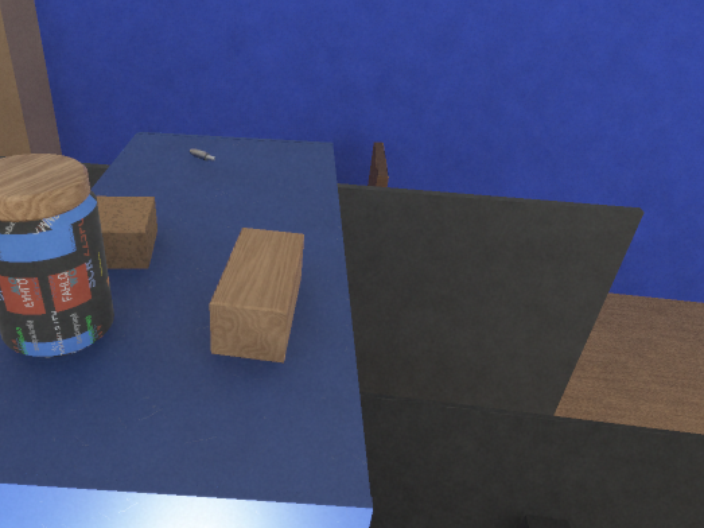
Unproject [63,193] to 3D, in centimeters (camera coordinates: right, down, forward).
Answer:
(-15.6, -3.9, 28.0)

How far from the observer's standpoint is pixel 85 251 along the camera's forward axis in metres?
0.30

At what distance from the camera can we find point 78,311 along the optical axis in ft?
1.03

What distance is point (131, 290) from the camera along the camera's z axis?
0.39 m

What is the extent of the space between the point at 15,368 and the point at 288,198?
12.27 inches

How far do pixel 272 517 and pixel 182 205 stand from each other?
33.6 centimetres

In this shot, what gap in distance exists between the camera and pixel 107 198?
1.452ft

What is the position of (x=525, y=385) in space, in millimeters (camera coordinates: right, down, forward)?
(411, 296, 1403)

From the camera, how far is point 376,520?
79.4 centimetres

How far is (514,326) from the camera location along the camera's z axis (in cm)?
130.9

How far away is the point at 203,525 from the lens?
0.27 metres

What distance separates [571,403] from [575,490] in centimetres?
210.7

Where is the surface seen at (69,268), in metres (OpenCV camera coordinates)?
(-0.163, 0.002, 0.297)

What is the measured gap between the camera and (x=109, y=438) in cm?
27.9

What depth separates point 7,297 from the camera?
29.2 cm
